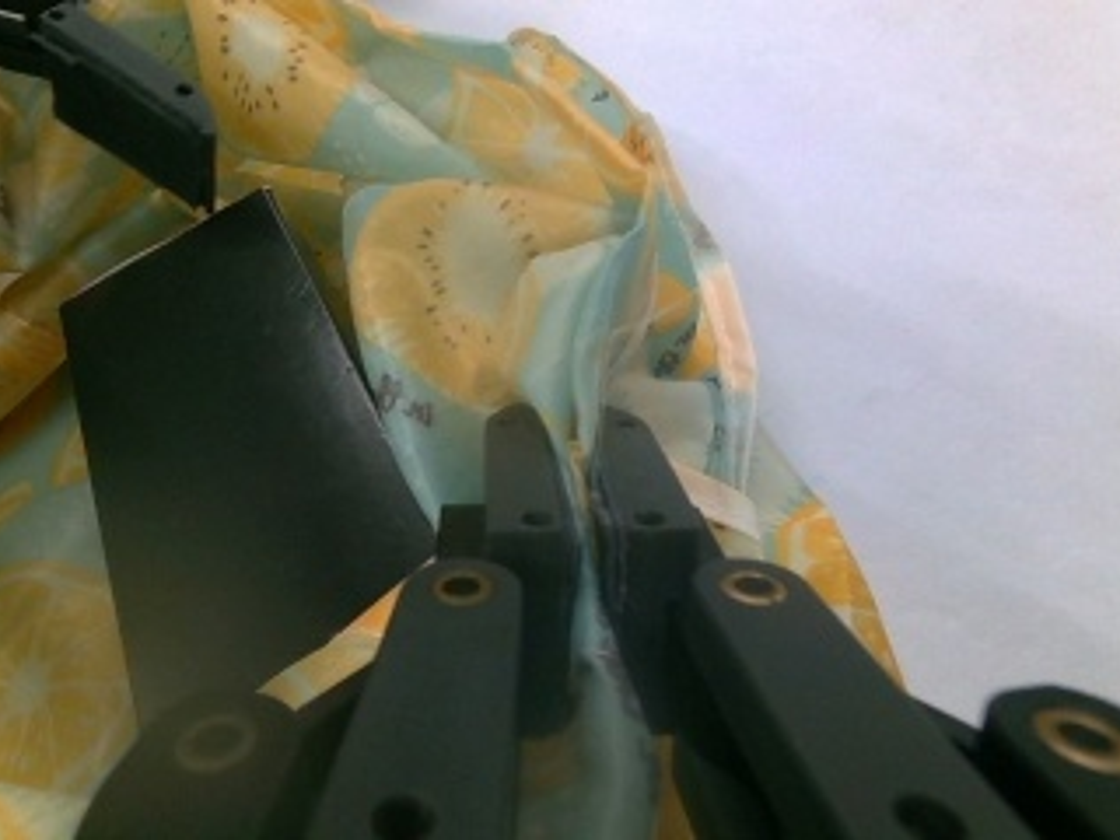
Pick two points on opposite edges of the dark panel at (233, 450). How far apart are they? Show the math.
Actual size ~ 4.4 cm
Opposite edges: (100, 512), (363, 390)
Size in the image = sqrt((363 - 100)**2 + (512 - 390)**2) = 290 px
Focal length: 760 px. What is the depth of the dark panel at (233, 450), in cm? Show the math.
Depth = focal length * actual size / size in the image = 760 * 4.4 / 290 = 11.5 cm
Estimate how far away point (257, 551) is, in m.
0.10
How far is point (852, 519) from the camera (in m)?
0.16
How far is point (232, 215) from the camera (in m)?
0.15
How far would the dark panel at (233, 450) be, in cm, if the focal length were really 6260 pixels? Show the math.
Depth = focal length * actual size / size in the image = 6260 * 4.4 / 290 = 95.0 cm
